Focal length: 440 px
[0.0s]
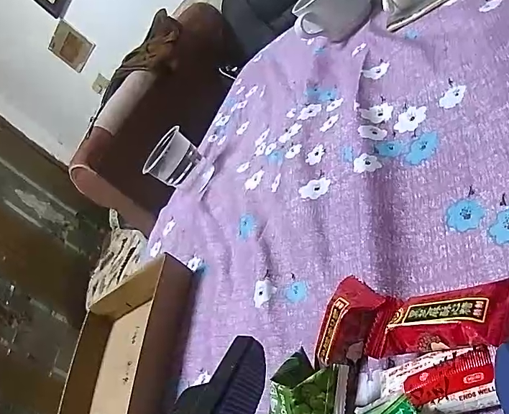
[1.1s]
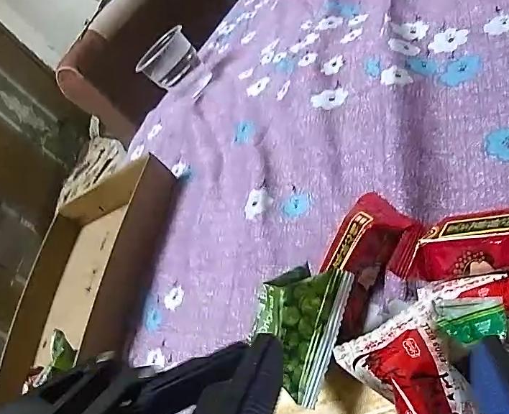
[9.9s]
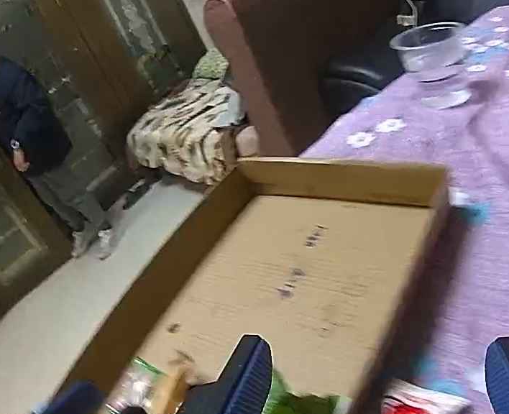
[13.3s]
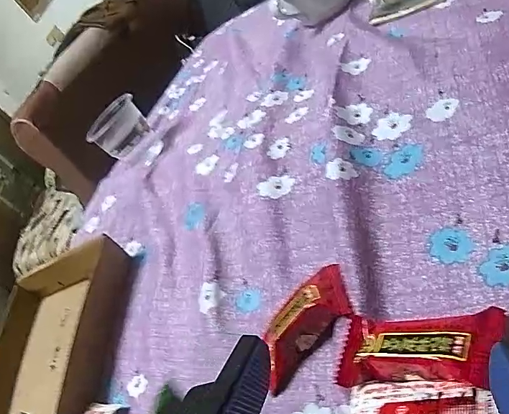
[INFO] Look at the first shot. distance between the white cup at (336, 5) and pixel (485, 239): 14.9 inches
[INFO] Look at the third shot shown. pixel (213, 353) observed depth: 11.5 inches
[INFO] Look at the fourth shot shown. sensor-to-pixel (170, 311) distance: 12.2 inches
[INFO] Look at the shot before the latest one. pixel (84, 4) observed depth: 109.0 inches
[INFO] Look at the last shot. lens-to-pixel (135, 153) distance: 21.2 inches
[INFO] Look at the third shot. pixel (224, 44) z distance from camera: 54.2 inches
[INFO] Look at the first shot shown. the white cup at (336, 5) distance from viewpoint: 18.5 inches
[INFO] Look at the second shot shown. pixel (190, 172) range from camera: 15.6 inches
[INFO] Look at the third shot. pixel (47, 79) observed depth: 107.7 inches
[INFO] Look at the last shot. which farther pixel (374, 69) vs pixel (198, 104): pixel (198, 104)
